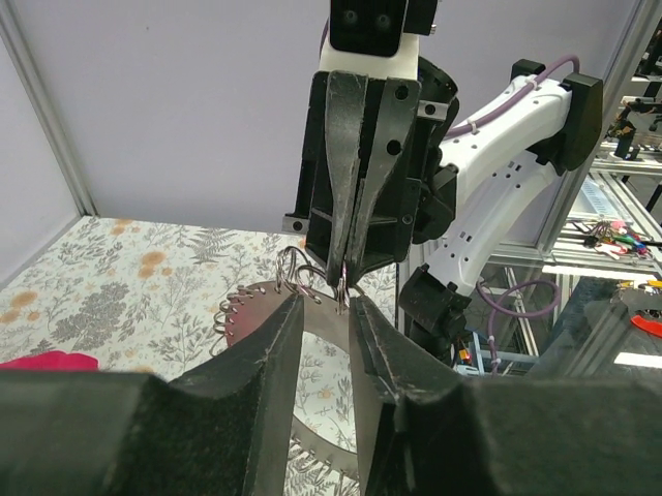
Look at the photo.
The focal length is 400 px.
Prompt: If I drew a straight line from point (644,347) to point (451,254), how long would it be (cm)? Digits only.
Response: 40

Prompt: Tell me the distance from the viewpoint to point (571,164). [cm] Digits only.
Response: 48

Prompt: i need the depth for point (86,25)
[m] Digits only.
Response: 0.70

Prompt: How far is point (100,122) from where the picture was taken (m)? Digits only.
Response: 0.81

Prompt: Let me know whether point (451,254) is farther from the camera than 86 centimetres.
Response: No.

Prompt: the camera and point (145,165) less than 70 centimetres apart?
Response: No.

